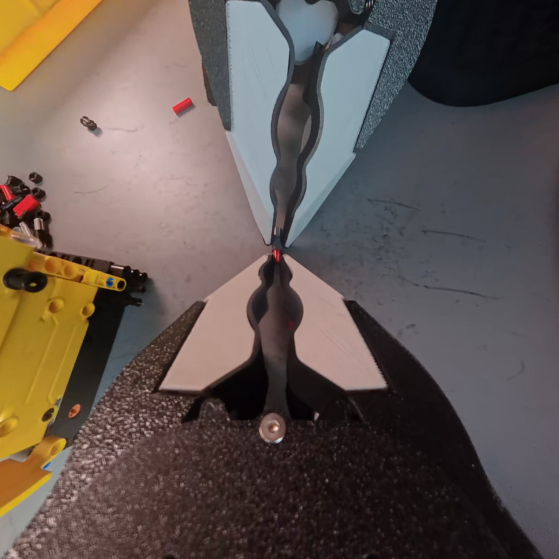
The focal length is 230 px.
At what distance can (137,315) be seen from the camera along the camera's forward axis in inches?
6.05

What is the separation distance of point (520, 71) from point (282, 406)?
0.878 feet

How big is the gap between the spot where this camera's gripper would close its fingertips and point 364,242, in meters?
0.058

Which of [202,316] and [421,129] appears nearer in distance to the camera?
[202,316]

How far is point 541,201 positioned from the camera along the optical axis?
0.154m

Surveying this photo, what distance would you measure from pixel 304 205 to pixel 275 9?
80mm

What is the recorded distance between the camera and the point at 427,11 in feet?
0.293

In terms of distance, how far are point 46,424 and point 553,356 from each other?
0.266 m

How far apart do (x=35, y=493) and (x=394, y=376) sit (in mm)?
208

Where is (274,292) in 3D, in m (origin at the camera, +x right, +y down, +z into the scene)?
(-0.003, 0.008, 0.152)

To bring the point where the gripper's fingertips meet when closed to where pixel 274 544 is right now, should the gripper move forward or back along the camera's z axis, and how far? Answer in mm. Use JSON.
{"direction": "back", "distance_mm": 115}

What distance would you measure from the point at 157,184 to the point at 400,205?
0.174 metres

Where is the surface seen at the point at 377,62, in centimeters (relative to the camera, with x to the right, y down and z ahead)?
(4.0, -8.9, 9.7)

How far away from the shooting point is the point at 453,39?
15.9 centimetres

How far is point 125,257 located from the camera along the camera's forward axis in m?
0.162

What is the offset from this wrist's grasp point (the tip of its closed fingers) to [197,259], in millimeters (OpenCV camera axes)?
(-56, 1, 7)

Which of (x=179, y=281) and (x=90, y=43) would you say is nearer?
(x=179, y=281)

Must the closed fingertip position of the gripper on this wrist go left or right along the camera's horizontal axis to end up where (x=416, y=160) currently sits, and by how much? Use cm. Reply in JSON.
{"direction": "right", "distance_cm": 9.7}

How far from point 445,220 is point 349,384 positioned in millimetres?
144

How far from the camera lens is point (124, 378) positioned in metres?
0.066

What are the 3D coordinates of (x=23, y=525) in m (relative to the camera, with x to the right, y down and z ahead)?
(-0.143, 0.138, 0.131)

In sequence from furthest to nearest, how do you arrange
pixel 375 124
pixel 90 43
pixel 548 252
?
pixel 90 43
pixel 548 252
pixel 375 124

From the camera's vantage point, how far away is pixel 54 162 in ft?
0.596

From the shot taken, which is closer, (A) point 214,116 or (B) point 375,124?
(B) point 375,124

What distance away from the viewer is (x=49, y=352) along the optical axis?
0.103 metres

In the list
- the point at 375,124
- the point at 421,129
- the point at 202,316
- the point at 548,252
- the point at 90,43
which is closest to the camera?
the point at 202,316

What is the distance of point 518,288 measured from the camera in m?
0.144
